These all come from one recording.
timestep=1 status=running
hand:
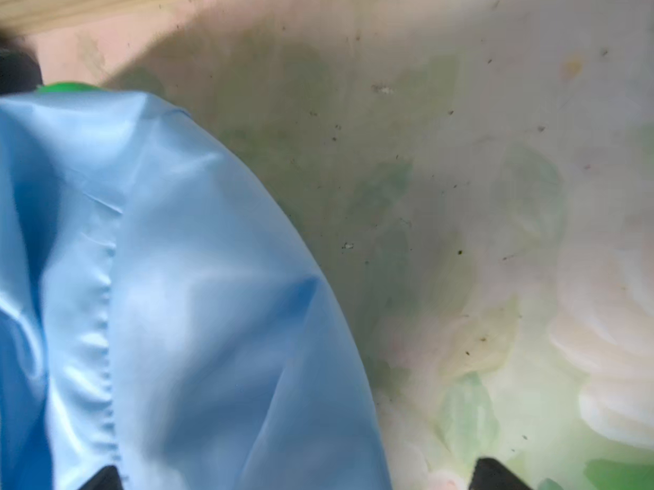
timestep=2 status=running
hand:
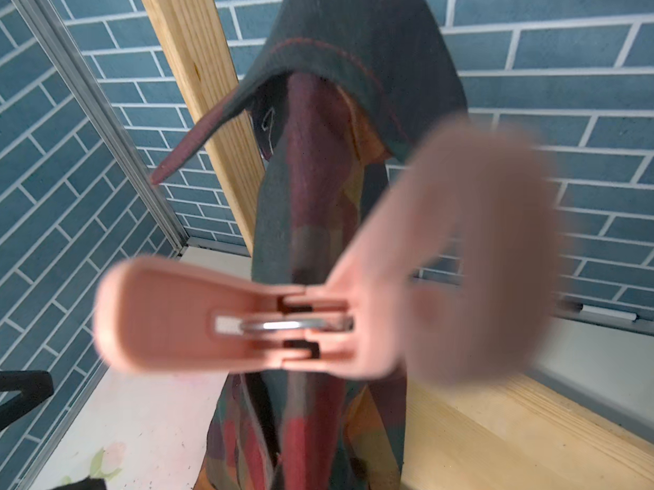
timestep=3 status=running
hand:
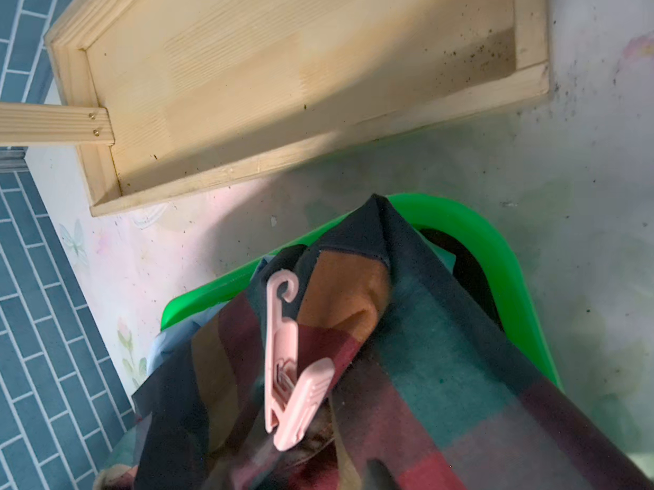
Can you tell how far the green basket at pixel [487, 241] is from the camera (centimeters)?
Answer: 21.0
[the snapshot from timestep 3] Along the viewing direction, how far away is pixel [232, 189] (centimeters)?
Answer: 42.3
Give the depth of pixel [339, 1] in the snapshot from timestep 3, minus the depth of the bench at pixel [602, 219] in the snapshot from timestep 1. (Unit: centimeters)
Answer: 13.6
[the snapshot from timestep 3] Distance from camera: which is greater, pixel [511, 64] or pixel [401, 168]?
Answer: pixel [401, 168]
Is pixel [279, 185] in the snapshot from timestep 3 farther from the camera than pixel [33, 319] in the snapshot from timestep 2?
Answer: No
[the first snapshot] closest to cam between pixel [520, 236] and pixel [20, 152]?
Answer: pixel [20, 152]
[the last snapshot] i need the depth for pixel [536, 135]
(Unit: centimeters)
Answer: 26.8
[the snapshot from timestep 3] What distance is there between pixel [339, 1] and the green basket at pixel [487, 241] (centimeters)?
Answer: 22.8
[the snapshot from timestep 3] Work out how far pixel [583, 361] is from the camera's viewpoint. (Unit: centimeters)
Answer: 27.6
